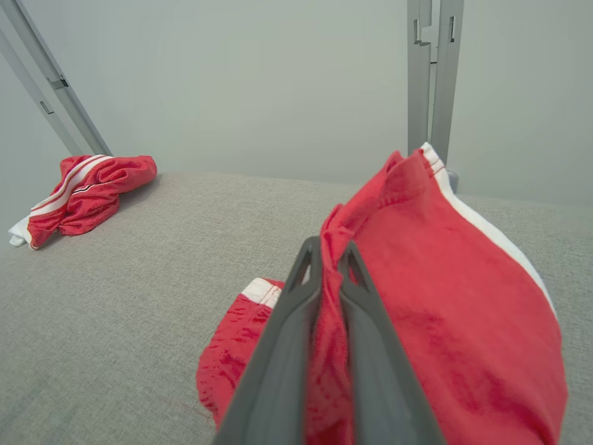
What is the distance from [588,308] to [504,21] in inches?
16.80

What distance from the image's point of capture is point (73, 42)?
824 millimetres

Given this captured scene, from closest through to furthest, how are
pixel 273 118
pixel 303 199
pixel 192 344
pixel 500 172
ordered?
1. pixel 192 344
2. pixel 303 199
3. pixel 500 172
4. pixel 273 118

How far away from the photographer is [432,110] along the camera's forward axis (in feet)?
1.742

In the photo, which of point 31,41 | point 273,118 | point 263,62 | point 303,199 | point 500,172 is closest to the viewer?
point 303,199

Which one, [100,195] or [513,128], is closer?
[100,195]

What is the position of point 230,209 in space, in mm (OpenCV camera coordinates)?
(-80, -16, 382)

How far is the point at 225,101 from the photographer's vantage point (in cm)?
72.3

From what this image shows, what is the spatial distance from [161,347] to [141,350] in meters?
0.017

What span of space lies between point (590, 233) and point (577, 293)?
0.276 ft

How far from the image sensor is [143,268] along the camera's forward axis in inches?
12.76

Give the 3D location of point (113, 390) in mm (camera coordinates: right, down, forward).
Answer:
(-132, 122, 226)

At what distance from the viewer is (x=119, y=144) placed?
1.023m

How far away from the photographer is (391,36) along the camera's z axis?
488 mm

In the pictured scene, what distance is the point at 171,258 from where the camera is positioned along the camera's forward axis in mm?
326

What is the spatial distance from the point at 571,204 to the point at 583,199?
0.063 feet

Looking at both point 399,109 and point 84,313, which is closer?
point 84,313

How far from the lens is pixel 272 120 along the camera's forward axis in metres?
0.698

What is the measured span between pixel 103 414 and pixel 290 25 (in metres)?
0.608

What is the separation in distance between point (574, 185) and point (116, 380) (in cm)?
70.1

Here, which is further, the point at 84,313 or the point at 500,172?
the point at 500,172

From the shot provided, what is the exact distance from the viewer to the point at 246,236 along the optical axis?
32.8cm

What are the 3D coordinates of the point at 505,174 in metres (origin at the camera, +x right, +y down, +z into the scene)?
(0.392, -0.090, 0.539)
